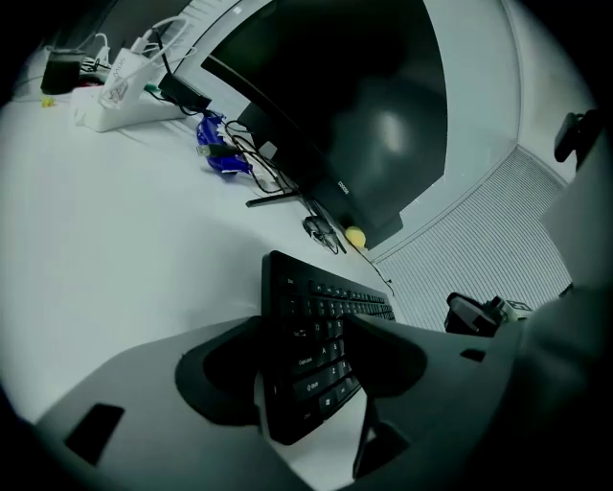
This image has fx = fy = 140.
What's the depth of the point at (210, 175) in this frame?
~15.9 centimetres.
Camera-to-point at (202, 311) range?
~8.2 centimetres.
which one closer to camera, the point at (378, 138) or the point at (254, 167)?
The point at (254, 167).
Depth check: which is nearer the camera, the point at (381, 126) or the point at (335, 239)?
The point at (381, 126).
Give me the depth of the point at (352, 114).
~17.9 centimetres.
